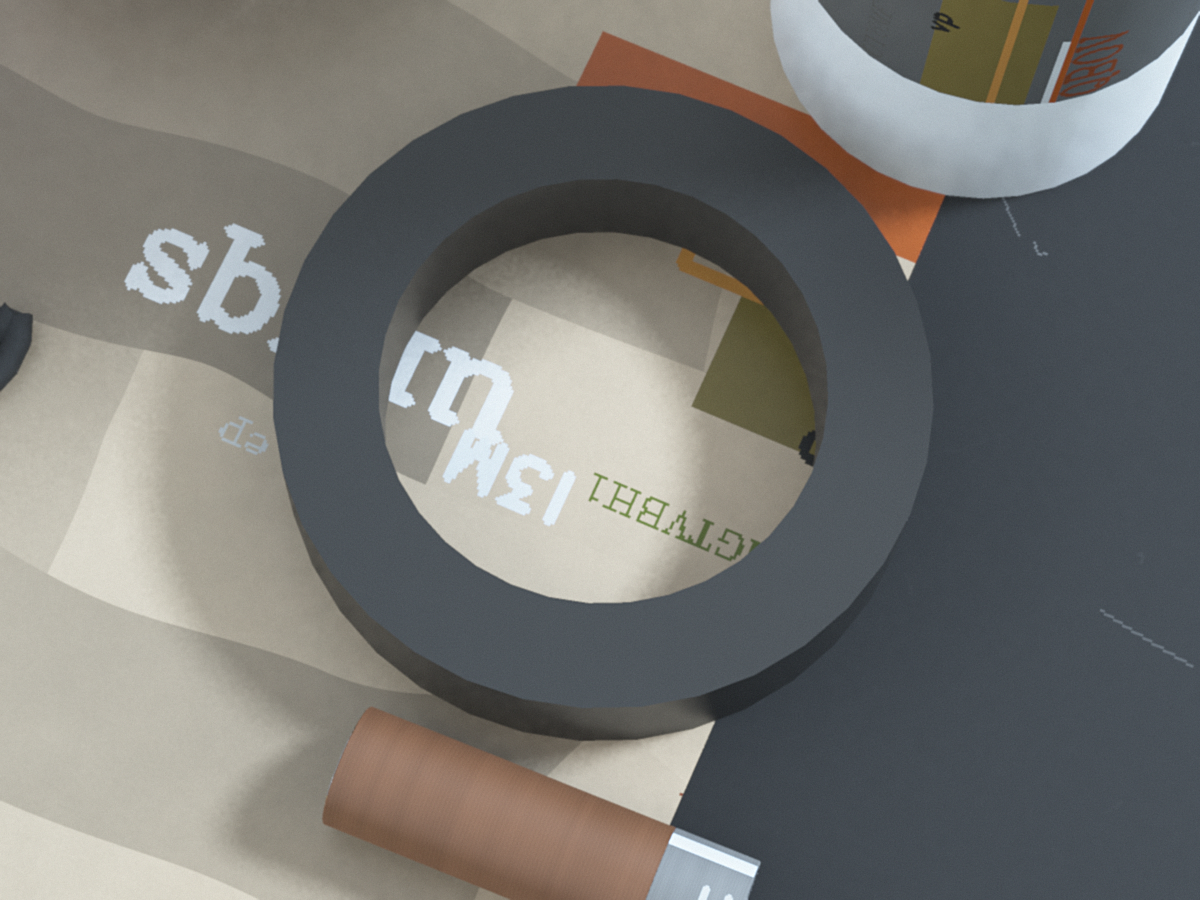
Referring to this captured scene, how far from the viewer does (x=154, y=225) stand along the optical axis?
54.7 centimetres

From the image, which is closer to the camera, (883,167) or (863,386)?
(863,386)

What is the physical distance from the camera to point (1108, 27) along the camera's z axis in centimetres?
49.0

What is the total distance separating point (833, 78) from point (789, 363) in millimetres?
51

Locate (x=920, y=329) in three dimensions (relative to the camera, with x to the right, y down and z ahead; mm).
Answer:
(55, -21, 518)

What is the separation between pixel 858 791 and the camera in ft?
1.699

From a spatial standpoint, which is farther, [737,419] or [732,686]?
[737,419]

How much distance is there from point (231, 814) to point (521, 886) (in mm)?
54

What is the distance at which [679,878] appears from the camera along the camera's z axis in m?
0.491

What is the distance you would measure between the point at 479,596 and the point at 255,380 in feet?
0.216

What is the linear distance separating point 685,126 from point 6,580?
14.1 centimetres

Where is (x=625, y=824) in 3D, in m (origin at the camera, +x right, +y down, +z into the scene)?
(0.004, 0.061, 0.496)

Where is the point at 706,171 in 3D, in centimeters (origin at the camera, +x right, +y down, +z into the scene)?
(1.8, -4.8, 52.7)

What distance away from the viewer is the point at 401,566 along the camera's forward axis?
1.651 ft

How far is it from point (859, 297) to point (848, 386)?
0.016 m

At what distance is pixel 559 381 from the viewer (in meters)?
0.540

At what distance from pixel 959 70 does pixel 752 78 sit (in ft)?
0.205

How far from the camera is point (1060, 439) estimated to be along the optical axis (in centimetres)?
53.8

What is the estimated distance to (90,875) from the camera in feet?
1.674

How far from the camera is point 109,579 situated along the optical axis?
0.526 metres
